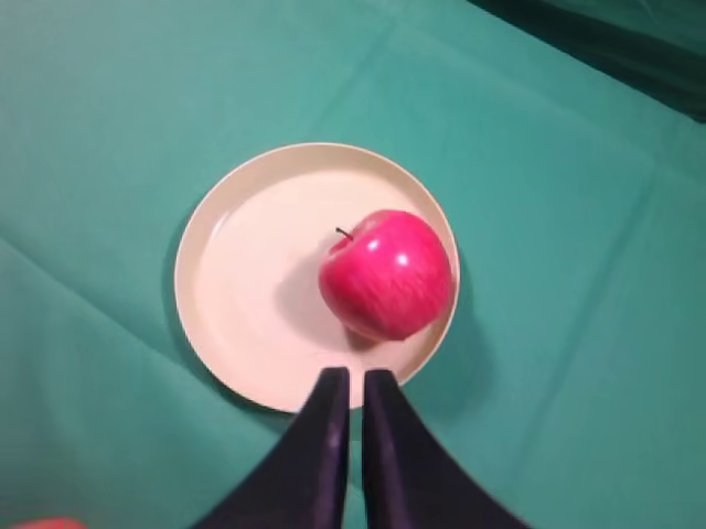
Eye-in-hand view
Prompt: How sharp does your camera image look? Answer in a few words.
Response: Slightly soft, with little fine detail.

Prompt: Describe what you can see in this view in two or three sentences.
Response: A shiny pinkish-red apple sits on the right side of a round, pale plate, which rests on a creased green cloth. Two dark gripper fingers reach in from the bottom of the view, and part of a red object shows at the bottom-left corner.

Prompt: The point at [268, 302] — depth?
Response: 368mm.

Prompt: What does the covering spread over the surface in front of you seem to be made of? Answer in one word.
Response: Fabric

